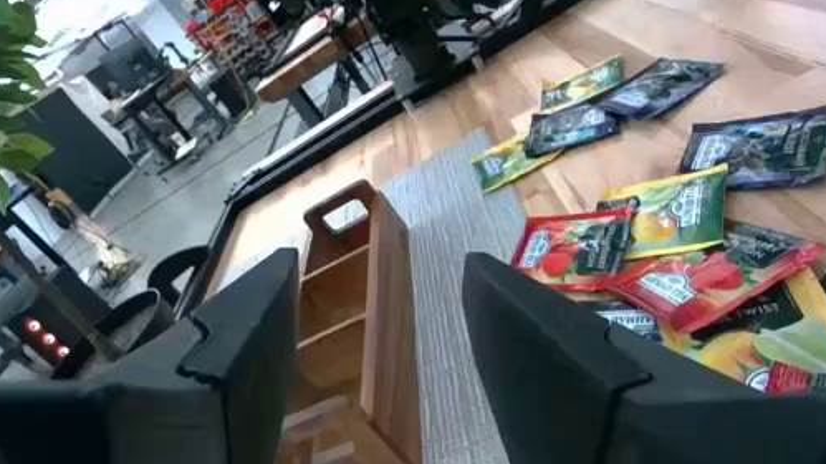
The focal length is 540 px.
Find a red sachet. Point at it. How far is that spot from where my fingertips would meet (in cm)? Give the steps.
Where the fingertips would meet: pixel (393, 278), depth ≈ 11.0 cm
Red sachet: pixel (573, 246), depth ≈ 34.7 cm
Ahead = object depth - fingertip depth = 34.7 - 11.0 = 23.7 cm
Right of the fingertips ≈ 13.9 cm
Down from the fingertips ≈ 2.1 cm
Distance = √(ahead² + right² + down²) = √(23.7² + 13.9² + 2.1²) = 27.6 cm
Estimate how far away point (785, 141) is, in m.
0.306
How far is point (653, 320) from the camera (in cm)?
27.1
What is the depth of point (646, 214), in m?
0.329
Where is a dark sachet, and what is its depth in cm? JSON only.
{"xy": [775, 148], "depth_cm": 30.7}
